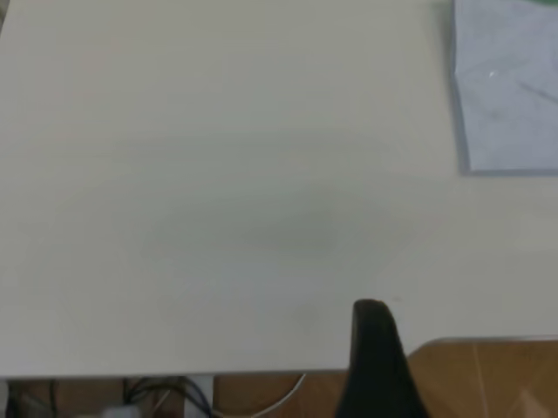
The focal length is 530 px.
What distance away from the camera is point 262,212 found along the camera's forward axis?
19.97 inches

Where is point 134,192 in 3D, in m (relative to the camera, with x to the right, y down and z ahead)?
(-0.144, -0.022, 0.515)

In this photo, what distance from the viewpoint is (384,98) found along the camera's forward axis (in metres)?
0.56

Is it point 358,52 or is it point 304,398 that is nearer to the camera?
point 358,52

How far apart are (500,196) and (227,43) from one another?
12.86 inches

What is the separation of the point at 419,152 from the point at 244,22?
0.25 meters

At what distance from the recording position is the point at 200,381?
1.21m

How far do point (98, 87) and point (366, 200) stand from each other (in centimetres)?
30.4

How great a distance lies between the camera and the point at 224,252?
49.1 centimetres

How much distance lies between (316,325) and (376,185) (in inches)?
5.91

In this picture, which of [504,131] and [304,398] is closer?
[504,131]

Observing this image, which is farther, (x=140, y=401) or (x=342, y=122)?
(x=140, y=401)

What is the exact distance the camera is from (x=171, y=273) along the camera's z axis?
482 mm

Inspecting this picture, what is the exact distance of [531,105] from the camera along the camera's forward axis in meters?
0.55

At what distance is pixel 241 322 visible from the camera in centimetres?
46.5

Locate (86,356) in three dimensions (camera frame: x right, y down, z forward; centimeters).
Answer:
(-16.7, 11.9, 45.4)

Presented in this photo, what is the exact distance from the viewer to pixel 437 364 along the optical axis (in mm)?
1285

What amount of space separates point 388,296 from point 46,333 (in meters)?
0.30

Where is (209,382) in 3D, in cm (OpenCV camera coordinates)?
(-17.0, 38.0, 121.3)

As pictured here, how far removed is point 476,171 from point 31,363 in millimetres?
439

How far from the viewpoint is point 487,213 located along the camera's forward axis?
1.665 feet
